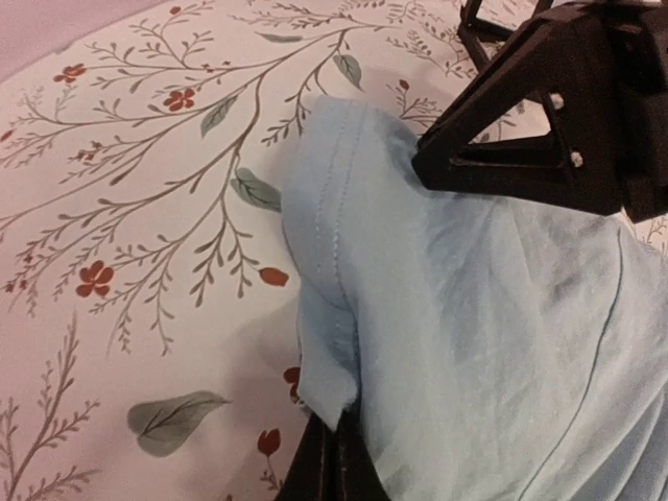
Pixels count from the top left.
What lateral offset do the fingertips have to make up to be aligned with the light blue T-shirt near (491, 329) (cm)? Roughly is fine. 6 centimeters to the right.
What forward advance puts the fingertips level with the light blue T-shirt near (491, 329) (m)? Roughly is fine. Approximately 0.03 meters.
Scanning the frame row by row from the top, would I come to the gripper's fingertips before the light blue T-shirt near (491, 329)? No.
